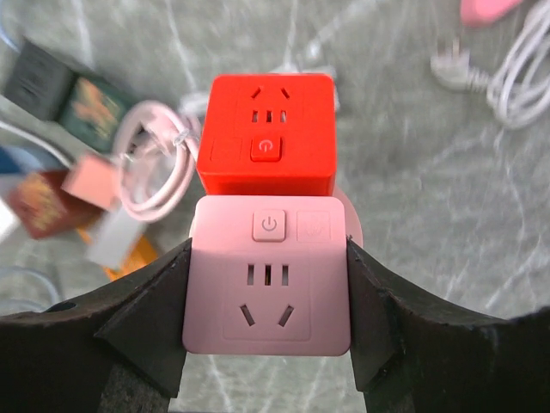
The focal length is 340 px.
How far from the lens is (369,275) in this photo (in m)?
0.100

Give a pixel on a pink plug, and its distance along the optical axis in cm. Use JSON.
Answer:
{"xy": [90, 181], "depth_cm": 30.7}

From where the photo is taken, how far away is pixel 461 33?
1.126 ft

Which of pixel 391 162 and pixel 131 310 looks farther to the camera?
pixel 391 162

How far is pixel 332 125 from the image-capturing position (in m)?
0.141

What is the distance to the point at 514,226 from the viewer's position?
0.360 metres

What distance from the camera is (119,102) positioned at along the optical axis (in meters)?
0.308

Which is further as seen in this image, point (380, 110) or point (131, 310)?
point (380, 110)

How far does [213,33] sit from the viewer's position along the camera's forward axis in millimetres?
374

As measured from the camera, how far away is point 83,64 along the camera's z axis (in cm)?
39.6

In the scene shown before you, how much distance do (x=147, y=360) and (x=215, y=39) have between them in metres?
0.365

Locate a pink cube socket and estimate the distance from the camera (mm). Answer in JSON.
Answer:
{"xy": [268, 288], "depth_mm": 126}

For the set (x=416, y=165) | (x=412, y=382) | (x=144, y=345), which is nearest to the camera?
(x=412, y=382)

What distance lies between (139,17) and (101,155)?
7.02 inches

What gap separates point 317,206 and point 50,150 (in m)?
0.415

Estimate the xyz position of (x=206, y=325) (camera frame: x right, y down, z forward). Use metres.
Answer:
(-0.027, 0.044, 0.122)

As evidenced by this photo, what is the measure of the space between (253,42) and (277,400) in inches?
16.76

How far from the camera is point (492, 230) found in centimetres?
36.3

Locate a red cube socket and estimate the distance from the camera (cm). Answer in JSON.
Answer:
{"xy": [266, 133], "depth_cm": 14.1}

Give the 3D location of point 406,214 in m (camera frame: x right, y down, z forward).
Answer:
(0.139, 0.011, 0.372)
